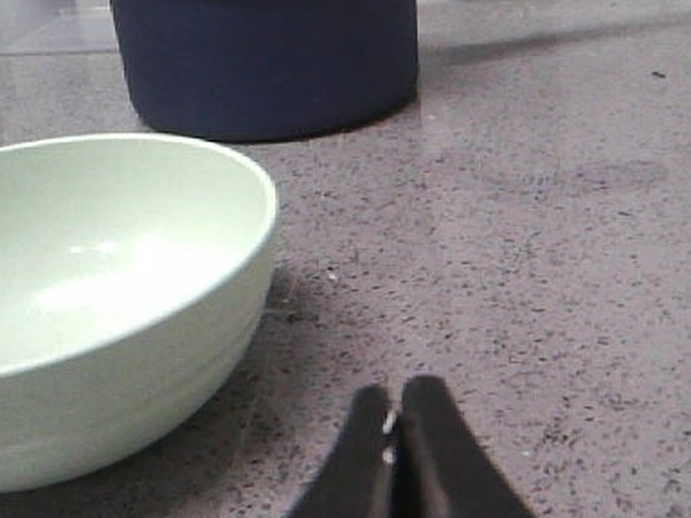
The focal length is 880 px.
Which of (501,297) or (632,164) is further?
(632,164)

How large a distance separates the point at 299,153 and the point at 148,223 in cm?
13.0

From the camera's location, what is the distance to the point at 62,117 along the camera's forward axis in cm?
48.7

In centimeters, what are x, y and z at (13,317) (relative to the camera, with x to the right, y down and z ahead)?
(-10.6, 1.8, 29.4)

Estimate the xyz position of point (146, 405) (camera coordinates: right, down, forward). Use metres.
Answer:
(-0.045, 0.033, 0.206)

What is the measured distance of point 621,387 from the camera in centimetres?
24.7

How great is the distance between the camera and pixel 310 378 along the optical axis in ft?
0.867

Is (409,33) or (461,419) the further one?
(409,33)

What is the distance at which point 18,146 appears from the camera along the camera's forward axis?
29.7 centimetres

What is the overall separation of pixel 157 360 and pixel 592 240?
18.2 cm

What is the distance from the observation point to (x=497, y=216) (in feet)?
1.130

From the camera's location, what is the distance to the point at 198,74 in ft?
1.372

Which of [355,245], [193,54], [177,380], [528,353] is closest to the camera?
[177,380]

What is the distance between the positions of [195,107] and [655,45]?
28.7 cm

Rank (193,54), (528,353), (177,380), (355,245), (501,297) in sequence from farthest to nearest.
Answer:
(193,54)
(355,245)
(501,297)
(528,353)
(177,380)

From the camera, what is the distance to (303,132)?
1.410ft

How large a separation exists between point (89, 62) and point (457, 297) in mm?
380

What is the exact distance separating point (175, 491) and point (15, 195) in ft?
0.408

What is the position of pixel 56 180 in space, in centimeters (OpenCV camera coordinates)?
(-9.6, -2.6, 30.1)

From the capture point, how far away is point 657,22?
0.574 meters

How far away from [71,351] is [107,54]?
0.451 metres

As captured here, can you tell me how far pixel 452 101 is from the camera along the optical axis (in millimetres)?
465
